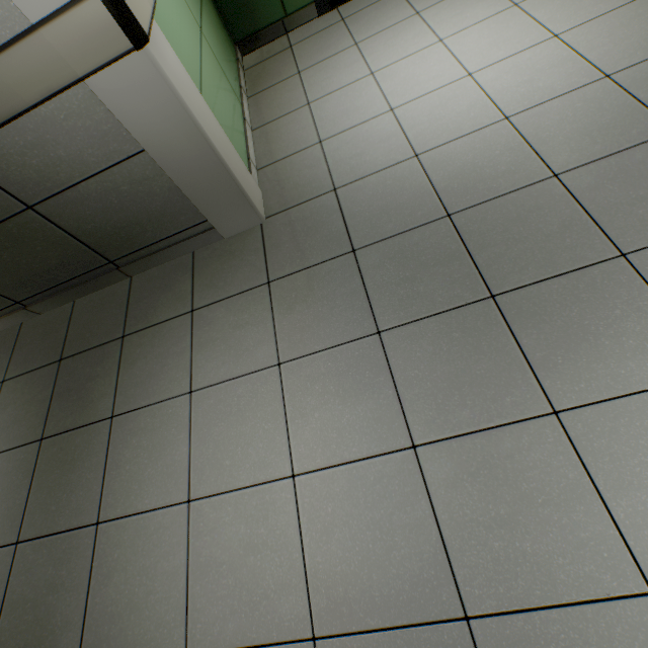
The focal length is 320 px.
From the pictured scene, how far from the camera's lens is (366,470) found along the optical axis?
1.25 metres

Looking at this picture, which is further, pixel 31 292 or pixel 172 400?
pixel 31 292

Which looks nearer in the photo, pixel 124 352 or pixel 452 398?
pixel 452 398

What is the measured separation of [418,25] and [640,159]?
1940 mm

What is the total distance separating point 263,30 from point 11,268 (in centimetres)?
296

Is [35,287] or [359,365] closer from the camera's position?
[359,365]

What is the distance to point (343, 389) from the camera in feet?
4.63

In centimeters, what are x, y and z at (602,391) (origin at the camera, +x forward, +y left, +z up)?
(111, -96, -23)

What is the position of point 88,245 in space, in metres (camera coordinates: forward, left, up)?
(1.97, 1.43, 0.48)

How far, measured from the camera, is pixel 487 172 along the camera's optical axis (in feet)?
5.44

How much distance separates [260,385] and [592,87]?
7.47 feet

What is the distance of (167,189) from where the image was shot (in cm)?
176

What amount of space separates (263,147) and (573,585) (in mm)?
2789

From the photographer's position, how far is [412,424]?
1.26 m

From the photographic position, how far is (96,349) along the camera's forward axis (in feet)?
6.68

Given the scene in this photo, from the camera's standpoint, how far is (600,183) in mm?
1438

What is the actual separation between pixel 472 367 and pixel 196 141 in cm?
161

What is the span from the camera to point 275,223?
2.00 meters

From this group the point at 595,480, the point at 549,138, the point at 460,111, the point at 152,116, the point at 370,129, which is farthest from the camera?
the point at 370,129

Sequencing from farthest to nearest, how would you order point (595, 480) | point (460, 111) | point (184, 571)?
point (460, 111)
point (184, 571)
point (595, 480)

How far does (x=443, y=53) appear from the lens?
219cm

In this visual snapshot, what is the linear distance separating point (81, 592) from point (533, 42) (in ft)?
12.2

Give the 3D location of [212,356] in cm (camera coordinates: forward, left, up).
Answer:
(172, 59, -17)
